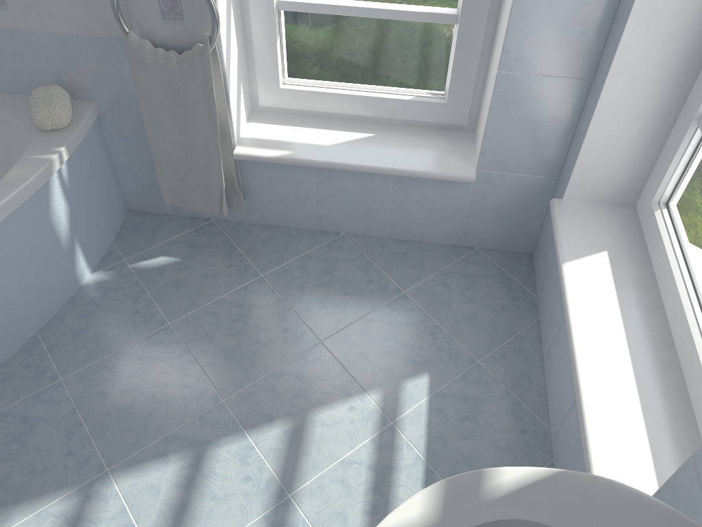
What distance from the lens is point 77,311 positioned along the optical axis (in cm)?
189

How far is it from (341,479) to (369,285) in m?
0.66

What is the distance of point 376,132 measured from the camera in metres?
2.00

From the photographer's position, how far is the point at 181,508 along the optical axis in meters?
1.48

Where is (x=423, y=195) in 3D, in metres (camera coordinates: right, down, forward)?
(0.24, -0.22, 1.98)

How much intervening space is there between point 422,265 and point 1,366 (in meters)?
1.32

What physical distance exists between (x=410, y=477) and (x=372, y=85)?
1.18 metres

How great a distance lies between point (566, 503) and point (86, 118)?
170 centimetres

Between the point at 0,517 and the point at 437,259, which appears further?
the point at 437,259

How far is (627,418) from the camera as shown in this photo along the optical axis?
4.28 feet

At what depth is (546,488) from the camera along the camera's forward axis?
0.67 meters

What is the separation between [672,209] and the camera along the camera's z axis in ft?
5.03

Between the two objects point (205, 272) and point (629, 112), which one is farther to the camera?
point (205, 272)

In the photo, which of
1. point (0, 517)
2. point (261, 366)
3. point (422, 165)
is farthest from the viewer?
point (422, 165)

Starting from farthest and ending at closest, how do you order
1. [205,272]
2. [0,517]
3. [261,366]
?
[205,272], [261,366], [0,517]

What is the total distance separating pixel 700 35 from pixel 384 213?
102 centimetres

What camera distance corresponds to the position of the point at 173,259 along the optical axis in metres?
2.05

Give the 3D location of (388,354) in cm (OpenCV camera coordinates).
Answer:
(11, 27, 181)

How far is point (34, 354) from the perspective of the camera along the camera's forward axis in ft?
5.84

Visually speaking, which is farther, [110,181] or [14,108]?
[110,181]

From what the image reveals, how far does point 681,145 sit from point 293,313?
3.82ft

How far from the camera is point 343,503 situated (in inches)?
59.1

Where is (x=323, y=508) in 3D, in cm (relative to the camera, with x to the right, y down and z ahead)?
(-7, 60, 149)
